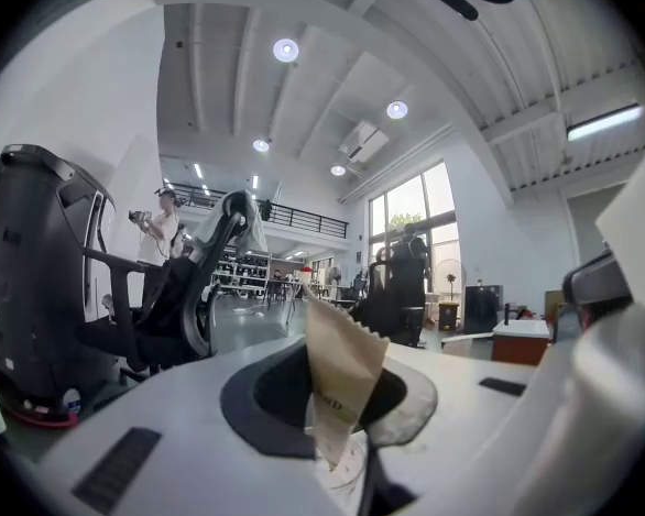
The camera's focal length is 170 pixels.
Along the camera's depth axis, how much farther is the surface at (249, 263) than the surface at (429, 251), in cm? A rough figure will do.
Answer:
147
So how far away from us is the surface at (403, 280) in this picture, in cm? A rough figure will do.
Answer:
126
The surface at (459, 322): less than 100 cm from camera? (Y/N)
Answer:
N
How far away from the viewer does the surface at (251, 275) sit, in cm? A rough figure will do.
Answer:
544
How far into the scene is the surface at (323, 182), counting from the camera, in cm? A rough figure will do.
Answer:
667
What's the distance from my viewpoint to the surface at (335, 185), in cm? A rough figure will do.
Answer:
691
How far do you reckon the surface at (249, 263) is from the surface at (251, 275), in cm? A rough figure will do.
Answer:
43
